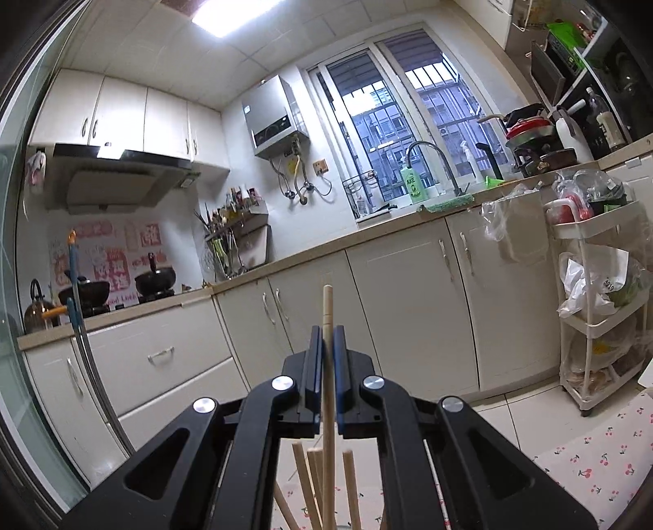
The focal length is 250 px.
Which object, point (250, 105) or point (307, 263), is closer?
point (307, 263)

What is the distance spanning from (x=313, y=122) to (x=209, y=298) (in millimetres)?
1232

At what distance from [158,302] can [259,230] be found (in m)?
0.851

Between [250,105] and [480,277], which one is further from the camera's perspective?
[250,105]

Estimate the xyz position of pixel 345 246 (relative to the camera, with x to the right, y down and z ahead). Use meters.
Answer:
(0.058, -0.096, 0.878)

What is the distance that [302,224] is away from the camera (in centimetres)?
152.9

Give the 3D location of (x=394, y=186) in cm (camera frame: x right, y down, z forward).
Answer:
(37.7, -50.4, 135.6)

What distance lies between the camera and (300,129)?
131.2 centimetres

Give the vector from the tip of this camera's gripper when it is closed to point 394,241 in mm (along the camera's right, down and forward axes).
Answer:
(214, -144, 677)

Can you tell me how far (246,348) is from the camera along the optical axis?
118.6cm

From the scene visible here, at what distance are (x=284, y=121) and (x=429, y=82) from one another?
1012mm

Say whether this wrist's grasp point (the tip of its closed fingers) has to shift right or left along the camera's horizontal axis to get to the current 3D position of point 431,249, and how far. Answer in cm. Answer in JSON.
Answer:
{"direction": "right", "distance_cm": 32.7}

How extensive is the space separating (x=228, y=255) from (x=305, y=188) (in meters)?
0.684

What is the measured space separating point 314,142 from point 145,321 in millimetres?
1365

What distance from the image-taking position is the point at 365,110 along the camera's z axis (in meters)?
1.378

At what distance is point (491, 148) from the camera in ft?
3.649

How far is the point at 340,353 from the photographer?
9.8cm

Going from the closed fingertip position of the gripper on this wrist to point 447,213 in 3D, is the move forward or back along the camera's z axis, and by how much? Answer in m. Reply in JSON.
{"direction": "forward", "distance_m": 0.572}

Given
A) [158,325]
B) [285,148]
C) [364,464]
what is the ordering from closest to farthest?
[364,464] → [158,325] → [285,148]

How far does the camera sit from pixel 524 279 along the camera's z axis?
614 millimetres

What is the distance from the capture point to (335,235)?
144.0cm

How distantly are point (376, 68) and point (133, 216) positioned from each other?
192.6 cm

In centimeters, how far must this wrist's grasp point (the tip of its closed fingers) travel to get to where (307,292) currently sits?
84.5

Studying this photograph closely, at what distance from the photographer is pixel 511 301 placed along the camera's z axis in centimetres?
64.9

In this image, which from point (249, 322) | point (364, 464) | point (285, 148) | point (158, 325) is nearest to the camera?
point (364, 464)

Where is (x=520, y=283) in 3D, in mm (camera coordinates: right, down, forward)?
(605, 32, 624)

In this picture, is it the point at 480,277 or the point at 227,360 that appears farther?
the point at 227,360
